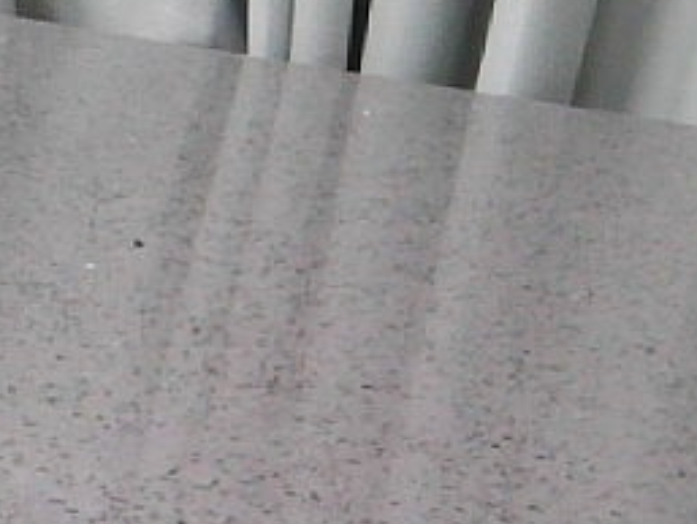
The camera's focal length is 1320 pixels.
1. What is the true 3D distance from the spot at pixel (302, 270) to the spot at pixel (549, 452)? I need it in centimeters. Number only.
11.2
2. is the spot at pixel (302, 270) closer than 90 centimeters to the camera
Yes
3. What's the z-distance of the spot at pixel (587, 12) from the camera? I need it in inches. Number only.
26.1
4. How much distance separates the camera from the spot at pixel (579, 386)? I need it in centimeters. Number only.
36.1
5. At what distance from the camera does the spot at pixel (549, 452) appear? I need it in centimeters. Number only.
32.4
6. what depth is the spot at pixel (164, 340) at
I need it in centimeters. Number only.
34.4
